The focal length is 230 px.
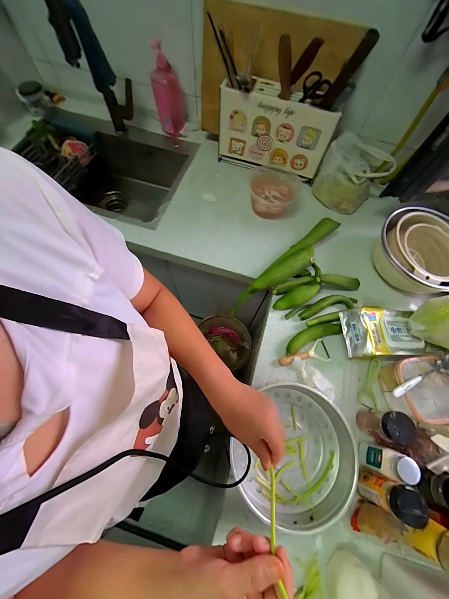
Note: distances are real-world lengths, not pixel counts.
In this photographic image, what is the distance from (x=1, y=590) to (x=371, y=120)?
1198 millimetres

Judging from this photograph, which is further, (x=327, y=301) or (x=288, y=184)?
(x=288, y=184)

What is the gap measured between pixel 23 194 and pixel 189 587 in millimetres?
372

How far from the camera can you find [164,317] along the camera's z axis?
369mm

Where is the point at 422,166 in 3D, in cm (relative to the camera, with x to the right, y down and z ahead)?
(49.1, -32.9, 57.1)

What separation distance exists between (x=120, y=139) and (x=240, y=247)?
709 millimetres

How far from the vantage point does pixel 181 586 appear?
0.219 meters

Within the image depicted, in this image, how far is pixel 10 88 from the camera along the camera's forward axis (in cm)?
82.1

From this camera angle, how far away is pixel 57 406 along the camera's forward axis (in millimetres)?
177

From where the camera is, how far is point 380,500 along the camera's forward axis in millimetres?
431

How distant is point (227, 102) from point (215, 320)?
846 millimetres

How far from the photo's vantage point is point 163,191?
1.080 metres

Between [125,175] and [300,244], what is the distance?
88.3 cm

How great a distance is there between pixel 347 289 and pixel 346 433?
1.255 ft

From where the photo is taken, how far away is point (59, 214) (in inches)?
7.82

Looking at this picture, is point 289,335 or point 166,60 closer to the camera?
point 289,335

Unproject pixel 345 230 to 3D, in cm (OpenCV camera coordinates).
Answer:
(41.7, -23.7, 79.3)

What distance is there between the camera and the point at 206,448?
0.428m

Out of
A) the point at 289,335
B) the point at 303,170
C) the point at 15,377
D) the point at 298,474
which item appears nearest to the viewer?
the point at 15,377

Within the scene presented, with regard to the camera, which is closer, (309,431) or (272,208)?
(309,431)

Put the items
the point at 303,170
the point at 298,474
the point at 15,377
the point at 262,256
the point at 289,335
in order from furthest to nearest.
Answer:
the point at 303,170, the point at 262,256, the point at 289,335, the point at 298,474, the point at 15,377

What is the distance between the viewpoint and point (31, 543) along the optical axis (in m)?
0.173

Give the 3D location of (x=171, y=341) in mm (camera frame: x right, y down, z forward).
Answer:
(-82, 65, 356)
